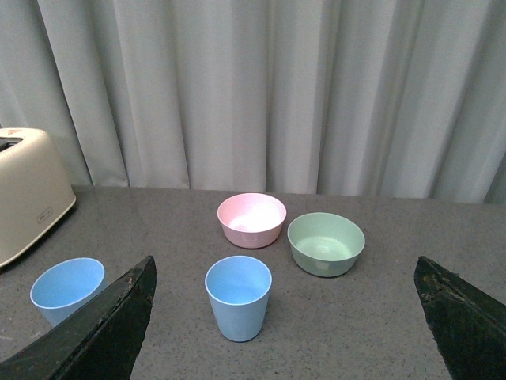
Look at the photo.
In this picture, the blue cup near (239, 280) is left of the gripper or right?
left

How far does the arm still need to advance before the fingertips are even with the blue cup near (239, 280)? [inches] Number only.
8.9

